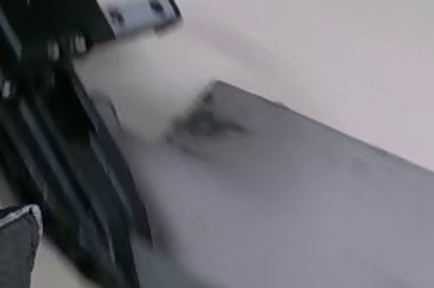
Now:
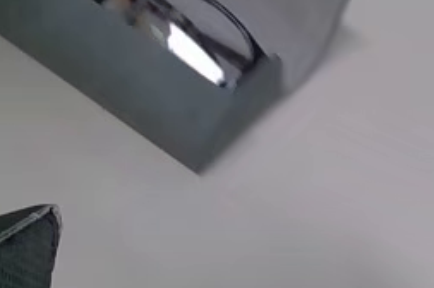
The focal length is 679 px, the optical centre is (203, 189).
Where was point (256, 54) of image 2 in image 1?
hidden
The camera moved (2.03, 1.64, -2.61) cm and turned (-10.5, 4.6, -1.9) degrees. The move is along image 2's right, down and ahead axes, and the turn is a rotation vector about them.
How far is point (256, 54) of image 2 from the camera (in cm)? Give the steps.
Match in image 1: hidden, so can't triangulate
Depth ~ 29.9 cm
